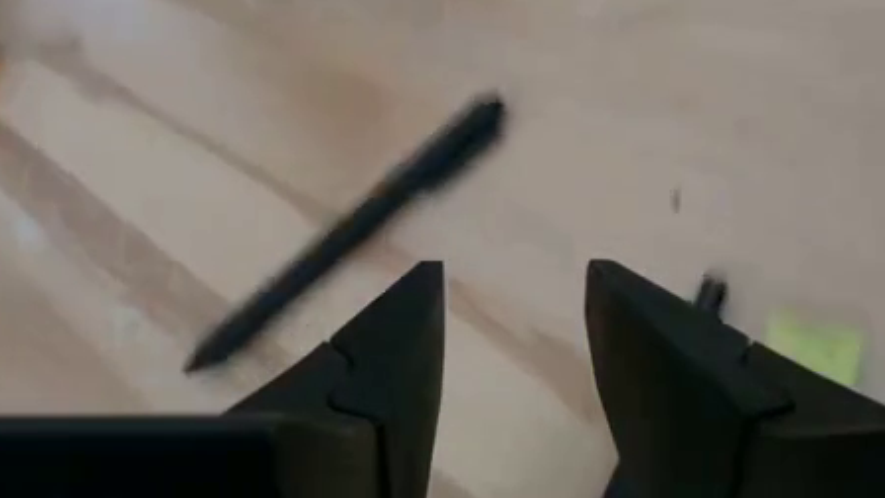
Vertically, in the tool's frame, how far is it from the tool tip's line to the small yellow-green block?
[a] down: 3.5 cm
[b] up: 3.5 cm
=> a
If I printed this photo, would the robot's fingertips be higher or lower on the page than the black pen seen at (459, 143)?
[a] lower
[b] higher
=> a
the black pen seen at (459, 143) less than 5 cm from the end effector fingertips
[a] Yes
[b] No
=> b
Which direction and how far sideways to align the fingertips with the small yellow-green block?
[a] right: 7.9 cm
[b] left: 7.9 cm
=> a
